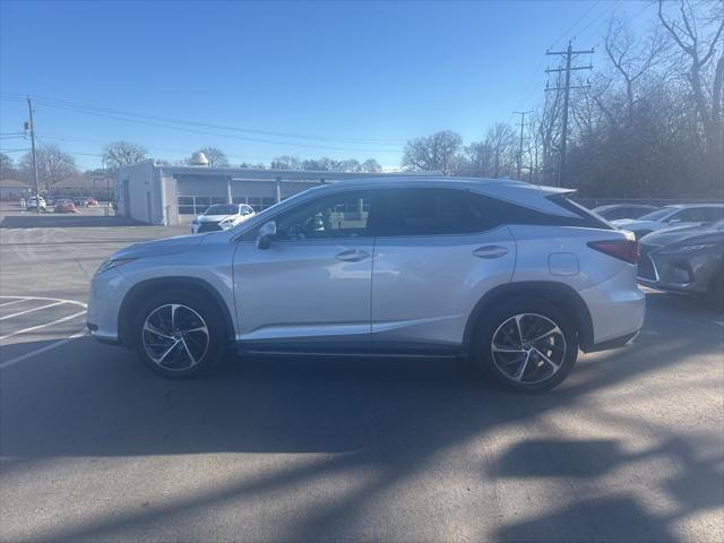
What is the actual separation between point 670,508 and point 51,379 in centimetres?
514

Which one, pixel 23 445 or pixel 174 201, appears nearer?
pixel 23 445

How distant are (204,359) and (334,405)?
1312 millimetres

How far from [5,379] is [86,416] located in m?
1.48

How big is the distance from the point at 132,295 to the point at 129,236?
24.9 metres

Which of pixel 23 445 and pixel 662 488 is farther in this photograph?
pixel 23 445

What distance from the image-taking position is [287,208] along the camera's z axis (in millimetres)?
4680

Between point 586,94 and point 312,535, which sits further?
point 586,94

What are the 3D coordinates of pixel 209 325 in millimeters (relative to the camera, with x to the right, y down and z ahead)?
(-1360, 480, 4652)

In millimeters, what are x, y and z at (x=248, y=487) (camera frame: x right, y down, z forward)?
(-690, 1307, 3156)

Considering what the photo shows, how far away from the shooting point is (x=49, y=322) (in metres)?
7.34

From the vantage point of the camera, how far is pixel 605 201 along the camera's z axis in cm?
2967

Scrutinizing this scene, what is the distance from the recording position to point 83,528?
2.75m

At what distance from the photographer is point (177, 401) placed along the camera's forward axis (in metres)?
4.41

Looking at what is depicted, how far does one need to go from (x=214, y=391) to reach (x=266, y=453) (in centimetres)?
124

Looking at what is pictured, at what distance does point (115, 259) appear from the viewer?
479 centimetres

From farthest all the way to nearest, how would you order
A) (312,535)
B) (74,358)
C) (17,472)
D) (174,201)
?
(174,201), (74,358), (17,472), (312,535)

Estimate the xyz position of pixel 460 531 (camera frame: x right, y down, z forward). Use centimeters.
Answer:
(52, 137, 275)

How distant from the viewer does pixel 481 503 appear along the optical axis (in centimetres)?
298

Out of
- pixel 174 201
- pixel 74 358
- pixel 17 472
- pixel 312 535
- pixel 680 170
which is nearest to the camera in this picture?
pixel 312 535

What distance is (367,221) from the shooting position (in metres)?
4.63

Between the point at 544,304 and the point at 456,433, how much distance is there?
138 cm

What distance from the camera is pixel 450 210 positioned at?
4598 millimetres
